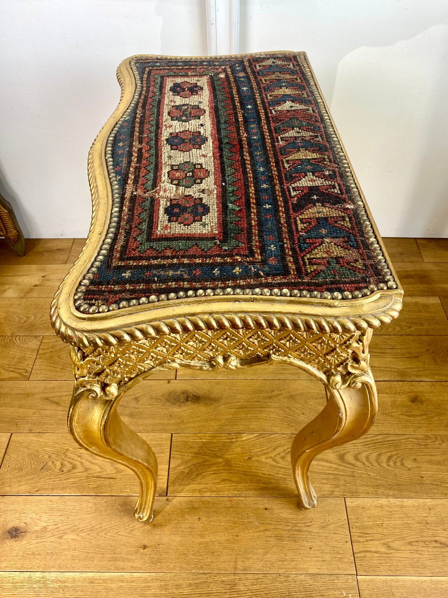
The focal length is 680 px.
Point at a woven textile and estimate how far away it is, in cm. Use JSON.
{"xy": [230, 186], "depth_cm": 117.9}
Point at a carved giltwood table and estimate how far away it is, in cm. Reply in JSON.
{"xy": [223, 249], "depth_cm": 106.6}
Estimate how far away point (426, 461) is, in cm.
152.3
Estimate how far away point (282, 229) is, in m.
1.09
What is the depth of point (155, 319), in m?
0.98
